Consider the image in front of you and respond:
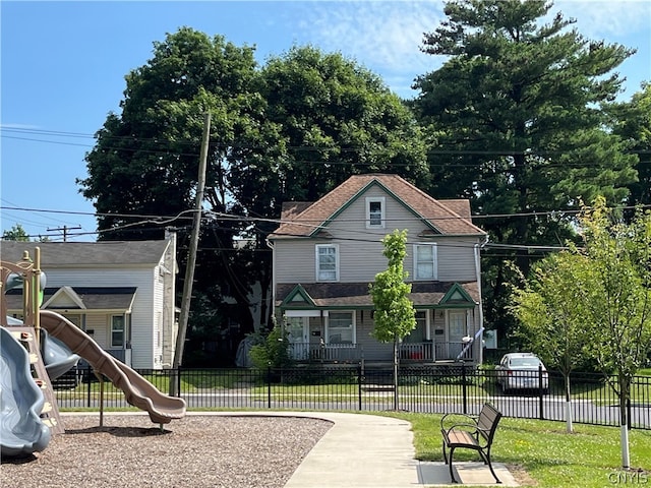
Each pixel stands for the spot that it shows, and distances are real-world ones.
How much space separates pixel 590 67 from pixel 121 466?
4154 centimetres

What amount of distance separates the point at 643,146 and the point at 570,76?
1233cm

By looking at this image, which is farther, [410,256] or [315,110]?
[315,110]

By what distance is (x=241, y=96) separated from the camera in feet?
145

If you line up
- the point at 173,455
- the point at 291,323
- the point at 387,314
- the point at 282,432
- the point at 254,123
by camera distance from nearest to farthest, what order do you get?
the point at 173,455, the point at 282,432, the point at 387,314, the point at 291,323, the point at 254,123

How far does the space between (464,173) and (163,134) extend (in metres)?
18.0

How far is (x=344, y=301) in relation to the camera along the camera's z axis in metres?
34.6

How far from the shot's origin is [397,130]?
47.4 metres

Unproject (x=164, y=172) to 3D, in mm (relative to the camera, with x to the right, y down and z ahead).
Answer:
(-9099, -4047, 44125)

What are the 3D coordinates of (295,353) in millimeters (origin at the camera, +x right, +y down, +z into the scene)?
(-1339, 4878, 34875)

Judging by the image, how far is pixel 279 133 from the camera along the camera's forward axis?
1741 inches

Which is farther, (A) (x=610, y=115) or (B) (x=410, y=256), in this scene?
(A) (x=610, y=115)

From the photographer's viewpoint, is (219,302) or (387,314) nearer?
(387,314)

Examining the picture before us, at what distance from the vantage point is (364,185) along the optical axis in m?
36.7

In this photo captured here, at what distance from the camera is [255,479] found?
11.0m

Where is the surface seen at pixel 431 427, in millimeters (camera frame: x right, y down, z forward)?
(2294, 3963, 16875)

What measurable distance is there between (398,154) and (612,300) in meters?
34.2

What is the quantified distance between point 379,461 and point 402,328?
1280 cm

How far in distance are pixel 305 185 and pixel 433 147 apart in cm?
877

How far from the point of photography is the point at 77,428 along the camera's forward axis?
655 inches

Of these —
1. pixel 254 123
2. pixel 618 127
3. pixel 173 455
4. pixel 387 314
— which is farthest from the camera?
pixel 618 127

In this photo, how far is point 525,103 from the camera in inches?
1833

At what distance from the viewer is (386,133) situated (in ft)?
153
